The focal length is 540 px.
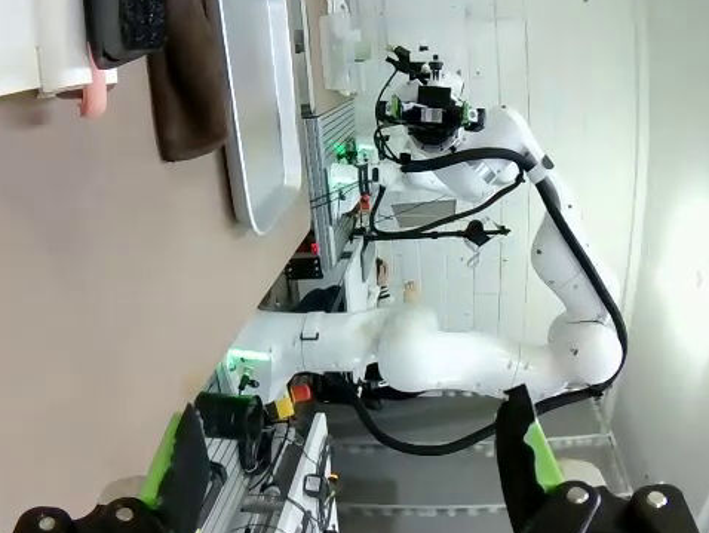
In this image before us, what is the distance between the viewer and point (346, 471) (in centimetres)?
356.6

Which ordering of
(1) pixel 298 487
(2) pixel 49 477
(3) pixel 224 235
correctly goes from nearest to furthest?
(2) pixel 49 477
(3) pixel 224 235
(1) pixel 298 487

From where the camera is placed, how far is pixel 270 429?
111.6 centimetres

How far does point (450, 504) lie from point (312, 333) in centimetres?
277.6

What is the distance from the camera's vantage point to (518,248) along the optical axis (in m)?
3.70

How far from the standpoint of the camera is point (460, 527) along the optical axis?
3074 mm

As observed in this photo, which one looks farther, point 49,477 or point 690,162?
point 690,162

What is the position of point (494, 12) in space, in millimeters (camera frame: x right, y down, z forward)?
(960, -1662, 3228)

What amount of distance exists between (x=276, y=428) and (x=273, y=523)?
0.752 ft

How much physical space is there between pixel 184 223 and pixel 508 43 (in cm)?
334.3

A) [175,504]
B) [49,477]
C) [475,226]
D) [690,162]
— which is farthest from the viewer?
[690,162]

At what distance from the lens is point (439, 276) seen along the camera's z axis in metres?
3.88

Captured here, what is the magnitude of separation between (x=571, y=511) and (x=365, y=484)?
363.1 cm

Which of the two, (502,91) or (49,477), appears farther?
(502,91)

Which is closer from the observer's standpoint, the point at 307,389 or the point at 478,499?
the point at 307,389

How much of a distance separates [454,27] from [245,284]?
10.363 ft

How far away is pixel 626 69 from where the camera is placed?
10.581 ft

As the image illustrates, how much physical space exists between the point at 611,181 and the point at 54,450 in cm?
388.0

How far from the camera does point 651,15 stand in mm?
2905

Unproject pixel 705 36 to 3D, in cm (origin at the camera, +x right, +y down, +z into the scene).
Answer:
(193.4, -119.7, 229.5)

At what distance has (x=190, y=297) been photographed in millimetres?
545

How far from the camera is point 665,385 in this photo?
121.29 inches

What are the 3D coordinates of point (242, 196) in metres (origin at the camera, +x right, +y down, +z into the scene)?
(-0.134, -0.084, 0.635)
